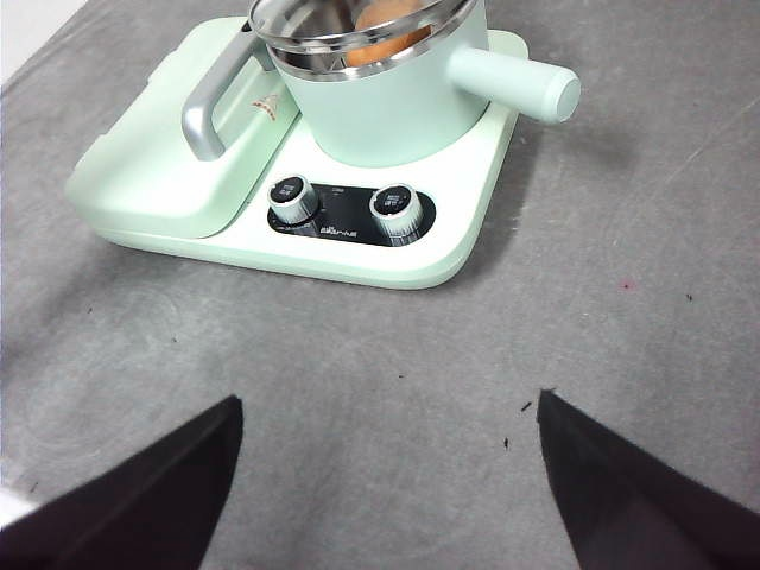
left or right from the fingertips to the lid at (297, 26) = left
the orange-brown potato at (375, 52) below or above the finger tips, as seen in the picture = above
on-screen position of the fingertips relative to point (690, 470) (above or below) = above
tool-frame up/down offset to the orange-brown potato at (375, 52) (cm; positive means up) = 8.5
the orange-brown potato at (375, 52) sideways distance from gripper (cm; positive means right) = -0.9
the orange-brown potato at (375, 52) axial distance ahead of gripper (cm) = 25.4
